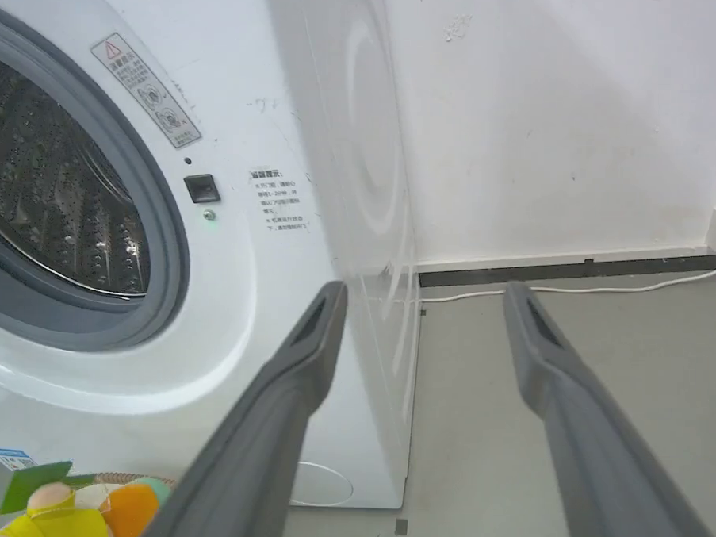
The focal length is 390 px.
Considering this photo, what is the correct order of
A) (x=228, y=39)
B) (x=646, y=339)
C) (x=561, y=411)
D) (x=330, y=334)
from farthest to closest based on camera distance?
1. (x=646, y=339)
2. (x=228, y=39)
3. (x=330, y=334)
4. (x=561, y=411)

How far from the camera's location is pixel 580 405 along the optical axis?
6.9cm

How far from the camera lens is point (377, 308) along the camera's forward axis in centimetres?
44.4

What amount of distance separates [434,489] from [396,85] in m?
0.693

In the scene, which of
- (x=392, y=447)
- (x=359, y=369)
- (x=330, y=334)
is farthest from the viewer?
(x=392, y=447)

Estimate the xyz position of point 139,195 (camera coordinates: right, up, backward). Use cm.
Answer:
(-17.1, 5.8, -33.4)

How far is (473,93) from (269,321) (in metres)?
0.587

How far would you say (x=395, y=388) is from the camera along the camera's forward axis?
20.75 inches

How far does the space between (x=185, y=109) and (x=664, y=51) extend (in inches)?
30.51

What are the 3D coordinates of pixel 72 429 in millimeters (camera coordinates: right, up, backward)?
(-361, -205, -535)

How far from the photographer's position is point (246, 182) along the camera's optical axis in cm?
29.1

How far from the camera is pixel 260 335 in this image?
37.2 centimetres

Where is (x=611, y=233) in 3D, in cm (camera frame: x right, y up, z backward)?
(55.6, 7.8, -78.4)

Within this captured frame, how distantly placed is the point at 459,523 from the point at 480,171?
0.622 m

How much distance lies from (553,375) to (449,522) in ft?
1.799

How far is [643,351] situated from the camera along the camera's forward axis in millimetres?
650

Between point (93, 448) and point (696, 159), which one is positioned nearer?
point (93, 448)

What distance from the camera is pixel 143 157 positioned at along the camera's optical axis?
0.323m

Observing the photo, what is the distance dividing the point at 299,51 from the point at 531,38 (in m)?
0.568

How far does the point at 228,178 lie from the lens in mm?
291

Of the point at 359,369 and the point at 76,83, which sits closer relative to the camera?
the point at 76,83

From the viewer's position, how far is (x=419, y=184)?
823 mm

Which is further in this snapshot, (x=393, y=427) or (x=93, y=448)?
(x=93, y=448)
